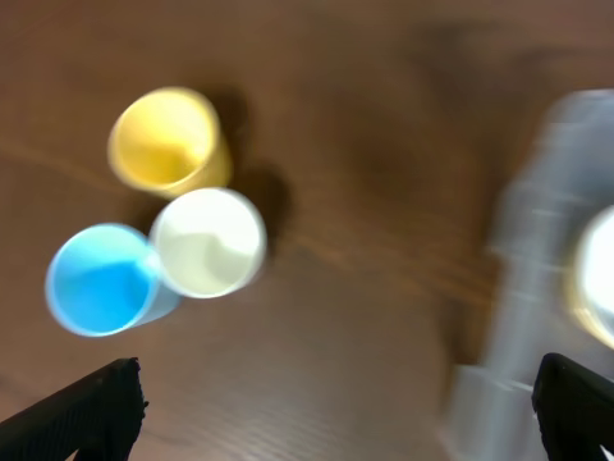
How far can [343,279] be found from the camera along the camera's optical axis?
374mm

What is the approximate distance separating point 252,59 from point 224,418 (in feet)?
1.124

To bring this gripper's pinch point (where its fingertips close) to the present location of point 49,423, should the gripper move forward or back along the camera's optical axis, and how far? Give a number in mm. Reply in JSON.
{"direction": "back", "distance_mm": 27}

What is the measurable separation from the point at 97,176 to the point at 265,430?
0.284m

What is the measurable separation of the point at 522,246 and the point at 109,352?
383 millimetres

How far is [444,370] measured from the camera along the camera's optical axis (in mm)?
351

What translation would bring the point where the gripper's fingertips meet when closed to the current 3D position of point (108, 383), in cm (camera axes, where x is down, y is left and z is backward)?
(-0.4, 4.4, 1.1)

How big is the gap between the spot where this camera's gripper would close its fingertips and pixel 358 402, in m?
0.283

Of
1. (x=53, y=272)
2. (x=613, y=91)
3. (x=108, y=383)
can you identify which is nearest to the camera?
(x=108, y=383)

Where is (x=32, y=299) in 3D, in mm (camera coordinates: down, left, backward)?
(62, 250, -390)

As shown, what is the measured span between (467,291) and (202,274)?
0.231 metres

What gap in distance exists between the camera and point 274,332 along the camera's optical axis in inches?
14.52

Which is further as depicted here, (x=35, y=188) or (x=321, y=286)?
(x=35, y=188)

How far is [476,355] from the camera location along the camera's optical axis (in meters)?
0.352

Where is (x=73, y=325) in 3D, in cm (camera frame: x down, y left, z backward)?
(6.5, 15.9, -29.2)

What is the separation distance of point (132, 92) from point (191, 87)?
2.36 inches

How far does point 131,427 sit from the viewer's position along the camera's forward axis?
0.093 meters

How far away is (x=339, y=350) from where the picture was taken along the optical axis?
361mm

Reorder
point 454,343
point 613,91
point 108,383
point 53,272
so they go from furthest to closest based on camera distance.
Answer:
point 613,91, point 454,343, point 53,272, point 108,383

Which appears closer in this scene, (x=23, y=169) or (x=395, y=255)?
(x=395, y=255)

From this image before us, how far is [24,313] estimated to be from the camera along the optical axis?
1.273ft

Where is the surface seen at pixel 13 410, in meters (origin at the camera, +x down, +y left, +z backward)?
(0.156, 0.254, -0.371)

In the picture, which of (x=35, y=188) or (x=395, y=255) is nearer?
(x=395, y=255)

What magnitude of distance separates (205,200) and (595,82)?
15.53 inches

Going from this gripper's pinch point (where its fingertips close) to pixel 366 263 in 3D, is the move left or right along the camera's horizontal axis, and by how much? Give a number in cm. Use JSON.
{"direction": "right", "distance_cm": 5.0}

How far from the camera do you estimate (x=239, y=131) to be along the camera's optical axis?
1.352 ft

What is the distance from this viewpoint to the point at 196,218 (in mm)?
348
